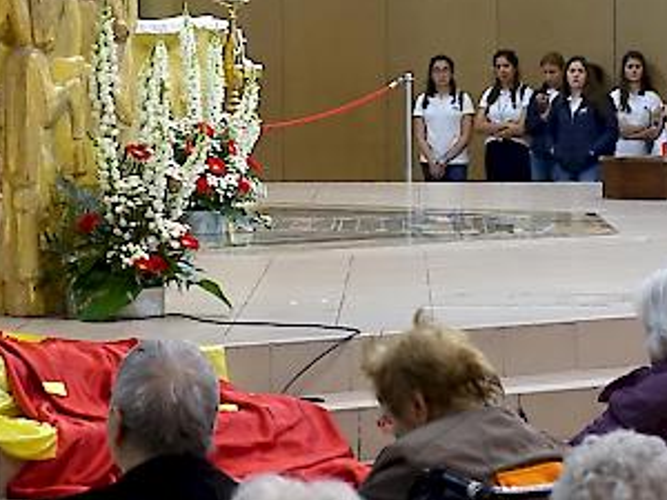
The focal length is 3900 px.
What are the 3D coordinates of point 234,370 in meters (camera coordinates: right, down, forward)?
(-0.26, 0.32, 10.30)

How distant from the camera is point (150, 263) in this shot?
11059 mm

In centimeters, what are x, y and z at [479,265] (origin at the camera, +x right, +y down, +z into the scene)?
(54, 6, 1436)

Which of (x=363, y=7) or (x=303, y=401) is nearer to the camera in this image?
(x=303, y=401)

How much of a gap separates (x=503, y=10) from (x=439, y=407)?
65.7ft

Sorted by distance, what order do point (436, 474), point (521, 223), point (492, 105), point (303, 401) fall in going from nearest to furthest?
1. point (436, 474)
2. point (303, 401)
3. point (521, 223)
4. point (492, 105)

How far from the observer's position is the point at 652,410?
6.84m

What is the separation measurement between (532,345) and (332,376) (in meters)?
0.85

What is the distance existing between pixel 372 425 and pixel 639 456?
18.6ft

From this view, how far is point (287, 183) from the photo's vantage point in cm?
2622

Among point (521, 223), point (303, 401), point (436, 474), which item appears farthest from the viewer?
point (521, 223)

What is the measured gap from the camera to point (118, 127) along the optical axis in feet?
37.5

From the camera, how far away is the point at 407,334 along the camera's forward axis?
251 inches

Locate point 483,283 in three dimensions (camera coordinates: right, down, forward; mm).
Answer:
(508, 113, 13222)

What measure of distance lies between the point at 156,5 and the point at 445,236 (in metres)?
4.79

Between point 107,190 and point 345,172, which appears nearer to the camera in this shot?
point 107,190

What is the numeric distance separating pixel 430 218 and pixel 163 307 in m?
6.88

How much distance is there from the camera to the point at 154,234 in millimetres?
11152

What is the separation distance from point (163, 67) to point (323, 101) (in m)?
15.8

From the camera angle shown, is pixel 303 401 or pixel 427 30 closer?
pixel 303 401

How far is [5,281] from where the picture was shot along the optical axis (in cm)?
1148

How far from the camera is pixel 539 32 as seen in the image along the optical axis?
85.5 ft

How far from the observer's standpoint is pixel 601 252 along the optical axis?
50.4 feet
